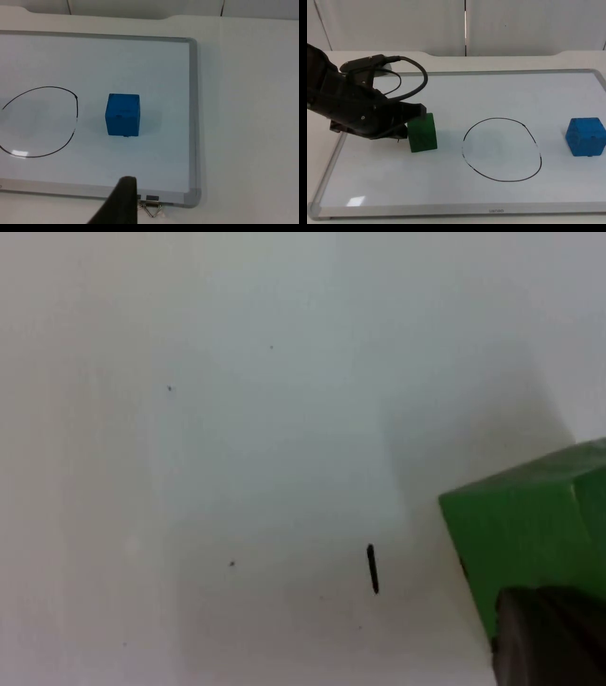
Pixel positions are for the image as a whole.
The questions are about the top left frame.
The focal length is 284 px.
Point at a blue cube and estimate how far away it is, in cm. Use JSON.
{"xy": [123, 115], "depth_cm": 42.6}
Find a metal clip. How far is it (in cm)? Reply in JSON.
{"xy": [151, 205], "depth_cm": 39.7}
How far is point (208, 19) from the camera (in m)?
0.702
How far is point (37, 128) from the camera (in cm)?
48.0
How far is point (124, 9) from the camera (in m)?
0.743
